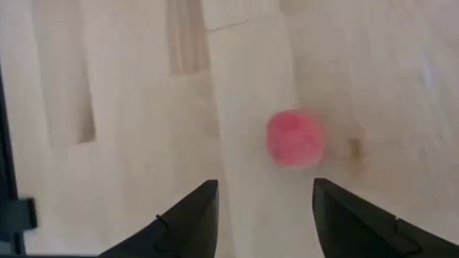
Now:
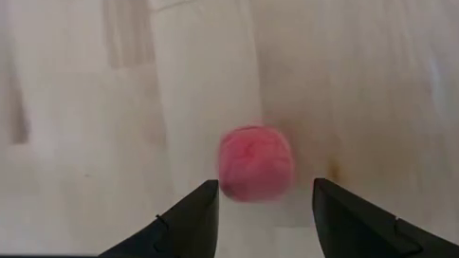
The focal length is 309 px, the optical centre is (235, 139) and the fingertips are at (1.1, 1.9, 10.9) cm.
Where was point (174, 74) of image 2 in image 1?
[226, 78]
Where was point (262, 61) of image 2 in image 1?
[296, 64]
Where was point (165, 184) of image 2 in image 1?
[216, 169]
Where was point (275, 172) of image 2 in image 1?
[309, 146]
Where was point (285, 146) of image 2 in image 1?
[316, 126]
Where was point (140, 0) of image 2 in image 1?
[199, 22]
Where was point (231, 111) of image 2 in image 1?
[273, 103]
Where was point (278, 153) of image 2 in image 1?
[311, 131]
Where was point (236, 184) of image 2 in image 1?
[279, 158]
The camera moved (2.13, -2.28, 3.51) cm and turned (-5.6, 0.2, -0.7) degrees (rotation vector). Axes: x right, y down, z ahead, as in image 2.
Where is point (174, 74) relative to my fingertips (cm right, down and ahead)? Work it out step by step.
Same point in image 1: (226, 78)
Lens distortion: small
Without the rotation = (226, 78) rotated by (5.6, -0.2, 0.7) degrees = (226, 46)
Disparity in x = 226 - 174 = 52 px
Pixels from centre = 226 - 235 = -9 px
Depth = (focal length · move right - pixels from centre · move ahead) / disparity = (309 · 2.13 - (-9) · 3.51) / 52 = (658.17 - (-31.59)) / 52 = 689.76 / 52 = 13.3 cm
Right of the camera = (x - centre x) · depth / focal length = (174 - 235) · 13.3 / 309 = -2.6 cm
Down from the camera = (y - centre y) · depth / focal length = (74 - 139) · 13.3 / 309 = -2.8 cm
Offset = (right, down, depth) - fingertips = (-2.6, -2.8, 13.3) - (1.1, 1.9, 10.9) = (-3.7, -4.7, 2.4) cm
Would the fingertips close on that exact spot? no
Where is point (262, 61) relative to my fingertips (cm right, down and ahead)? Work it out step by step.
Same point in image 1: (296, 64)
Lens distortion: small
Without the rotation = (296, 64) rotated by (5.6, -0.2, 0.7) degrees = (298, 32)
Disparity in x = 298 - 262 = 36 px
Pixels from centre = 298 - 235 = 63 px
Depth = (focal length · move right - pixels from centre · move ahead) / disparity = (309 · 2.13 - 63 · 3.51) / 36 = (658.17 - 221.13) / 36 = 437.04 / 36 = 12.1 cm
Right of the camera = (x - centre x) · depth / focal length = (262 - 235) · 12.1 / 309 = 1.1 cm
Down from the camera = (y - centre y) · depth / focal length = (61 - 139) · 12.1 / 309 = -3.1 cm
Offset = (right, down, depth) - fingertips = (1.1, -3.1, 12.1) - (1.1, 1.9, 10.9) = (0.0, -5.0, 1.2) cm
Would the fingertips close on that exact spot? no
